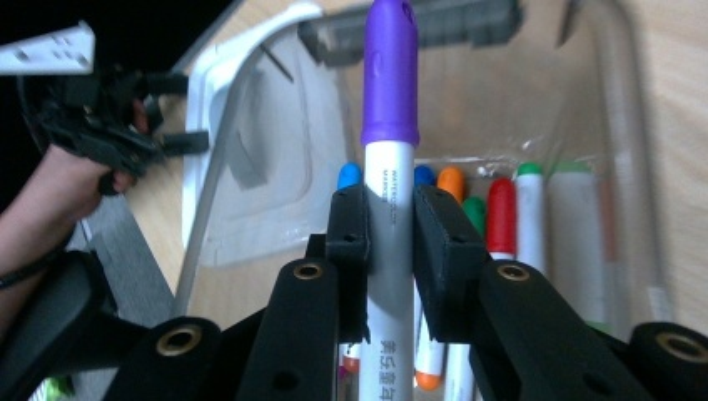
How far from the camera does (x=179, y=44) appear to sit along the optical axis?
1.09 metres

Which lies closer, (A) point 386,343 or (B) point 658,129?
(A) point 386,343

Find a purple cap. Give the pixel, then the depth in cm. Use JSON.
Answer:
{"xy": [391, 106], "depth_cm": 10.2}

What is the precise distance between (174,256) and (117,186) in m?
0.10

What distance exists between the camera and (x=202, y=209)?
0.520 ft

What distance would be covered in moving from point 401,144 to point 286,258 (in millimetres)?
203

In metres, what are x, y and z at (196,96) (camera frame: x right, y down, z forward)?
(-0.166, -0.110, 0.382)

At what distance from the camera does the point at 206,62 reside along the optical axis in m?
0.39

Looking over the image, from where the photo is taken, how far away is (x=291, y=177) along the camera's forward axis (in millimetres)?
299

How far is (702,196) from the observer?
0.640 feet

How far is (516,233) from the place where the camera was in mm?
211

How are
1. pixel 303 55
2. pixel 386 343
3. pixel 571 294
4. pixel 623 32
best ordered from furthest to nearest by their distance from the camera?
pixel 571 294 > pixel 303 55 > pixel 623 32 > pixel 386 343

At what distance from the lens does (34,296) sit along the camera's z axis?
38.2 cm

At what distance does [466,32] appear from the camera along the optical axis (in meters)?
0.15

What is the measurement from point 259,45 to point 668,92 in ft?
0.78

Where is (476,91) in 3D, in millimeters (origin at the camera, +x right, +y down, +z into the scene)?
(66, -58, 193)

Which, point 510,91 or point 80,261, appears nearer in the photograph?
point 510,91

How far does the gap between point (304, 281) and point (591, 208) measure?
209mm
